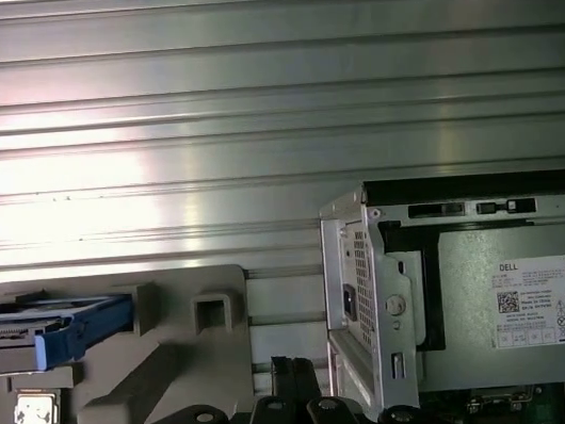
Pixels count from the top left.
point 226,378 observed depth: 35.1 cm
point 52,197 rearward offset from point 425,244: 16.4 cm
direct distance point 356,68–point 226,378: 29.2 cm
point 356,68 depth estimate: 37.7 cm
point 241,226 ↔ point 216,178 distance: 4.7 cm
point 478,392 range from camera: 33.8 cm
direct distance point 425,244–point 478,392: 21.2 cm
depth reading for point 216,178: 36.7 cm
